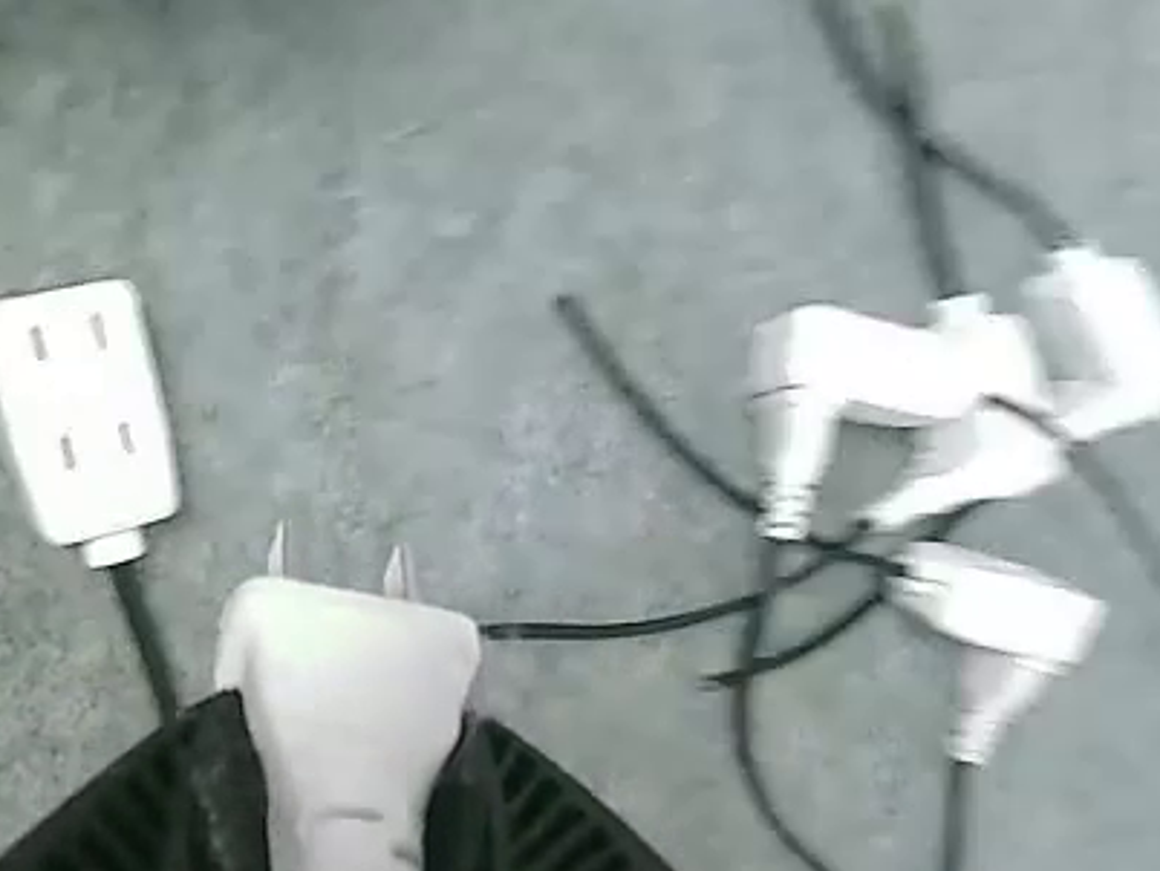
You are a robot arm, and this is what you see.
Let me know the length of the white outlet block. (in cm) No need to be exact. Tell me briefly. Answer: Looks like 5 cm.
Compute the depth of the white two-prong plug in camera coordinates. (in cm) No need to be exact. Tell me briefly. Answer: Roughly 13 cm.
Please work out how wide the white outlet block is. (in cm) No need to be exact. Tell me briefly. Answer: roughly 3 cm
